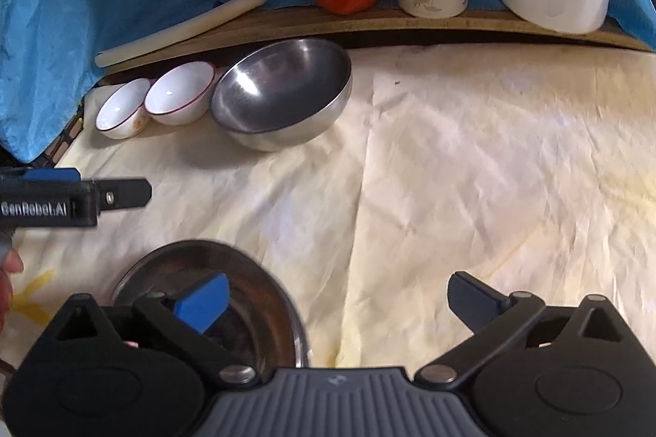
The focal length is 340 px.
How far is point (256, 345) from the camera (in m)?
0.203
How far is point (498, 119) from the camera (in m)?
0.273
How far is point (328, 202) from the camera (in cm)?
25.9
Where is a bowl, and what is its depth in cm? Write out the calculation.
Location: (283, 95)
Opposite edges: (213, 118), (351, 72)
Apparent size = √((351 − 213)² + (118 − 72)²) = 145 px
True size ≈ 12.1 cm
Distance from the camera = focal length × true size ÷ apparent size = 340 × 12.1 ÷ 145 = 28.4 cm
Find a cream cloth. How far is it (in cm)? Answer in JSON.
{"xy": [543, 169], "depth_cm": 23.8}
